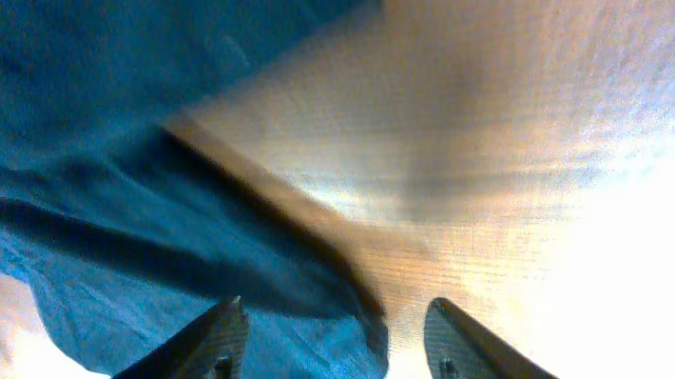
Question: Could you check if the shorts at <126, 158> is closer to the camera than 34 centimeters?
Answer: Yes.

Question: How far is point <107, 221> to the shorts at <126, 158>? Reply in plain English.
Answer: Around 5.0 centimeters, point to point.

Question: Looking at this photo, what's the depth of point <416, 292>? Reply in plain English.
Answer: The camera is 13.2 centimeters from point <416, 292>.

Question: Give the depth of point <447, 107> relative to the camera. Reply in plain English.
Answer: The camera is 10.2 centimeters from point <447, 107>.

Question: What's the distance from my viewpoint to point <399, 191>? Reply in plain English.
Answer: 12.0 centimeters from the camera.

Question: Work out how far point <487, 345> is from the camera's viewpoint. Reply in plain English.
Answer: I'd estimate 6.4 centimeters.

